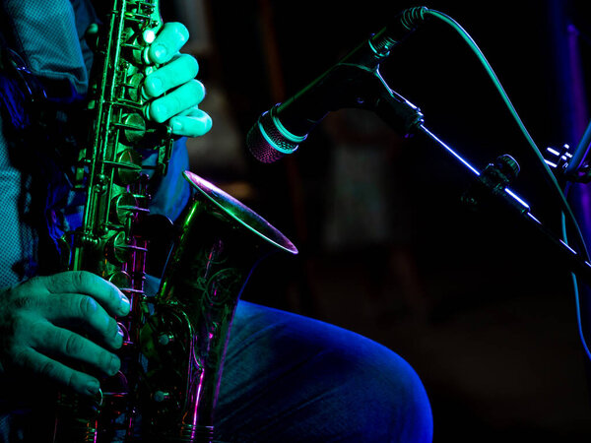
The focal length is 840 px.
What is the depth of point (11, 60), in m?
0.926
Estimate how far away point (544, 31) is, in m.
0.998
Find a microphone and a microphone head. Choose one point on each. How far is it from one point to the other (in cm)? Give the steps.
Microphone: at (339, 94), depth ≈ 75.1 cm
Microphone head: at (271, 139), depth ≈ 78.6 cm
Offset in the image plane ≈ 7.1 cm
Depth offset = 78.6 - 75.1 = 3.5 cm
Straight-line distance = √(offset in the image plane² + depth offset²) = √(7.1² + 3.5²) = 7.9 cm
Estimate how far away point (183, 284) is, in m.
0.928
